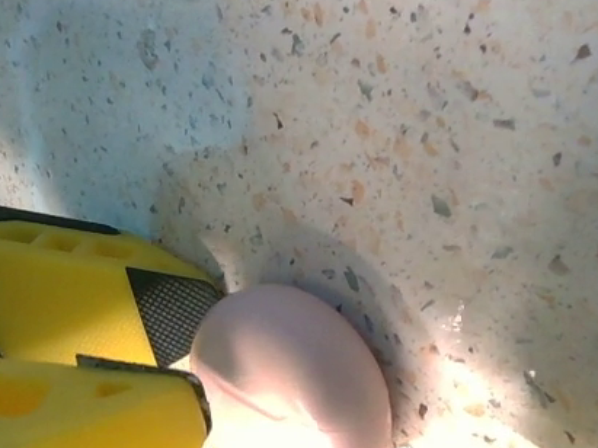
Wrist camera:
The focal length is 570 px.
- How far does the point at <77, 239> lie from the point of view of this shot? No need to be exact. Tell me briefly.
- Looks like 15 centimeters.
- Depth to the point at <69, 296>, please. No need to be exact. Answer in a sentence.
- It's 14 centimeters away.
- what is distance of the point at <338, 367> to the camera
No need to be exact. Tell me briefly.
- Depth: 10 centimeters.
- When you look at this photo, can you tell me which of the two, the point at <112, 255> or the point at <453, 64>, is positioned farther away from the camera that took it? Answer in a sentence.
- The farther one is the point at <112, 255>.
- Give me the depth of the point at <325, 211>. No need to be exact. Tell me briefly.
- Close to 11 centimeters.
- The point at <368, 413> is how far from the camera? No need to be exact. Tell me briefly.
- About 10 centimeters from the camera.
